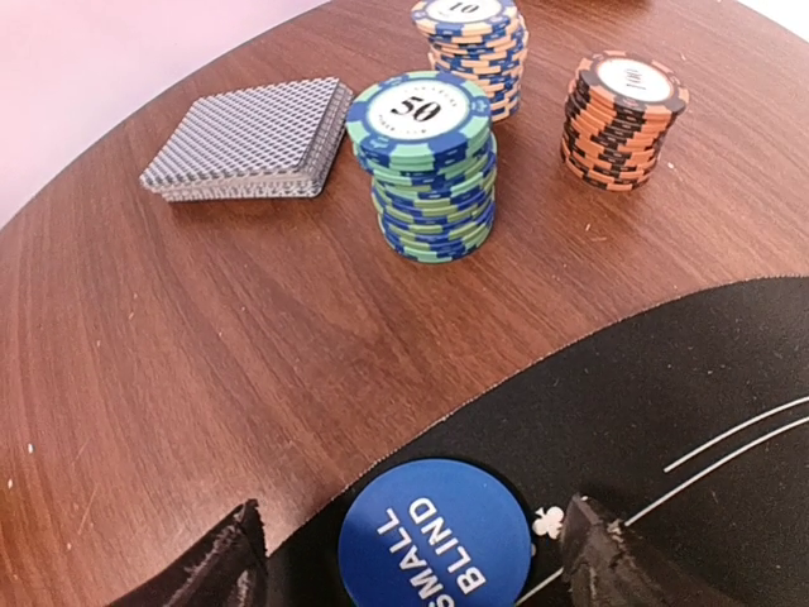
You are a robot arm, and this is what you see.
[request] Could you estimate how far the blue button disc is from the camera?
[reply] Close to 0.096 meters.
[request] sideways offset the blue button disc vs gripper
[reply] It's 0.005 meters right.
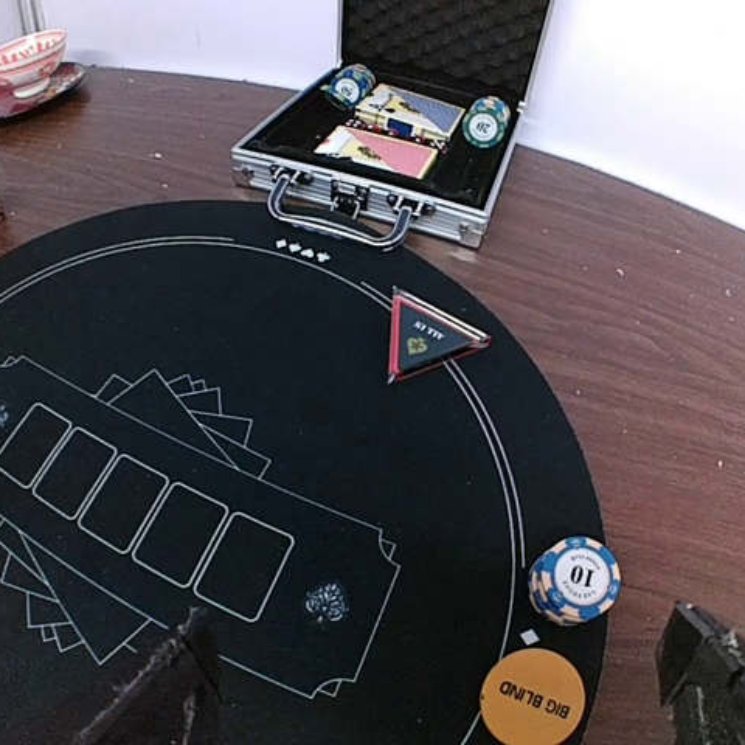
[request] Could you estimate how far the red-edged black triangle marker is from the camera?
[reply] Close to 0.312 meters.
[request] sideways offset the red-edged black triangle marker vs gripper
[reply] It's 0.006 meters left.
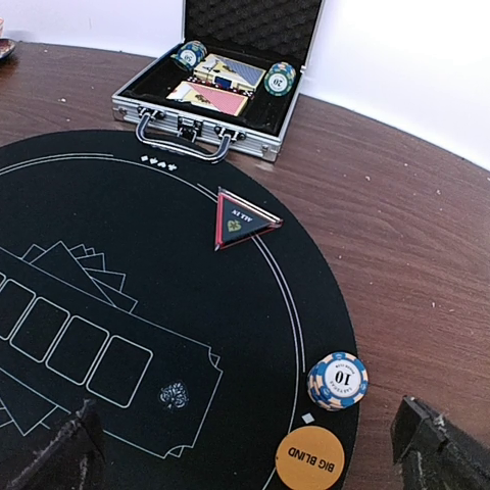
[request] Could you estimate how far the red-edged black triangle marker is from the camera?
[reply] Close to 0.311 meters.
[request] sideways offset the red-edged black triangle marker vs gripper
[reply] It's 0.006 meters left.
